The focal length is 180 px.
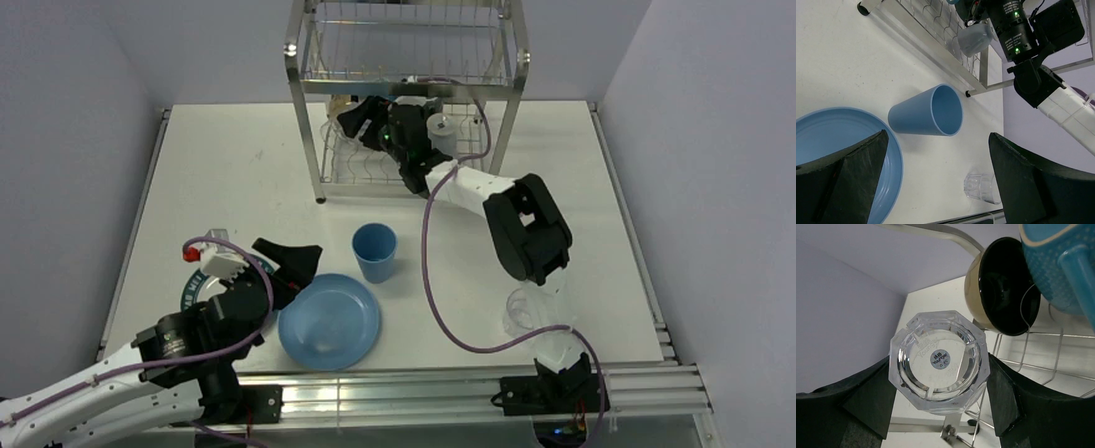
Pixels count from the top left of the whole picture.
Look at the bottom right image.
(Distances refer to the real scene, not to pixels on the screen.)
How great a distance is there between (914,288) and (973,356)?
0.525m

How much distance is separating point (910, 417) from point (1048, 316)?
35.8 cm

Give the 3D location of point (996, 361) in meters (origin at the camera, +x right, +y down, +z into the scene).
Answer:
(0.030, 0.017, 0.119)

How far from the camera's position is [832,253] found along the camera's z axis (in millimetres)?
515

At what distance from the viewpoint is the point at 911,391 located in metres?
0.108

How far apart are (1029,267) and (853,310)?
56.7 cm

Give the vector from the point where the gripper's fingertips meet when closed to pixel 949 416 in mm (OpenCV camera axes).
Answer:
(6, 90, 95)

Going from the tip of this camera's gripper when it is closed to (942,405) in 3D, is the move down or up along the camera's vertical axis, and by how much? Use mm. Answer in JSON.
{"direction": "down", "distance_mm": 23}

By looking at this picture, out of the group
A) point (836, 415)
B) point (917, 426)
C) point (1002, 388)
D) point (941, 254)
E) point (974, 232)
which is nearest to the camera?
point (836, 415)

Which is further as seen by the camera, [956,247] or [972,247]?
[956,247]

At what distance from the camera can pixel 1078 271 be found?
4.86 inches

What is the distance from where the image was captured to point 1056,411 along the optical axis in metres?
0.047

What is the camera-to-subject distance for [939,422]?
24.1 cm

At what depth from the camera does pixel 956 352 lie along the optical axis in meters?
0.118

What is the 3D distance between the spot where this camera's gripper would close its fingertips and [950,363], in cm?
3.3

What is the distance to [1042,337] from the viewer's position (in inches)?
10.22

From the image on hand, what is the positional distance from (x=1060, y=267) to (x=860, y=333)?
600 mm

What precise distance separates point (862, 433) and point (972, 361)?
6.8cm

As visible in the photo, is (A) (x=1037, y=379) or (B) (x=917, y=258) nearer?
(A) (x=1037, y=379)

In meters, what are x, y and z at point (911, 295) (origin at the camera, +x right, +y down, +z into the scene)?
(-0.128, -0.137, 0.630)

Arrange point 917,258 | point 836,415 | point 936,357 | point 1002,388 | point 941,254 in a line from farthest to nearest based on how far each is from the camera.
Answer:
point 917,258, point 941,254, point 936,357, point 1002,388, point 836,415

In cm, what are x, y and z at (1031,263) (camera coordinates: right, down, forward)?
(6.9, -6.0, 15.2)

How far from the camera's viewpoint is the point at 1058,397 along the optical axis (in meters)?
0.063

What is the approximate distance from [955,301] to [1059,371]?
27.3 cm

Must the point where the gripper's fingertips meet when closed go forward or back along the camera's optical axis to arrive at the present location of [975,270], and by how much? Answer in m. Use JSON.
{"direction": "forward", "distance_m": 0.040}

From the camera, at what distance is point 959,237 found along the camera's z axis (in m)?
0.237

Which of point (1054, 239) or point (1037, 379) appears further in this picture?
point (1037, 379)
